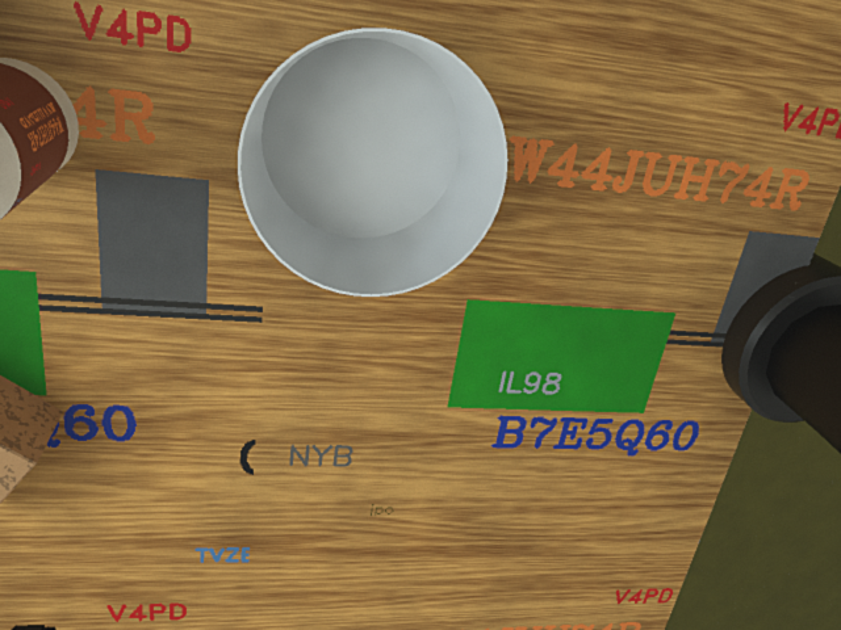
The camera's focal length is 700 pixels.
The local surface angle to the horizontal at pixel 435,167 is 0 deg.
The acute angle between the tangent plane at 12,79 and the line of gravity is 0 deg.
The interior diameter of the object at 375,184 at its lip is 97 millimetres.
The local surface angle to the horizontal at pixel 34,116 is 90 deg.
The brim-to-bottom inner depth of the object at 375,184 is 51 millimetres.
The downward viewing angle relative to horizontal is 63 deg.
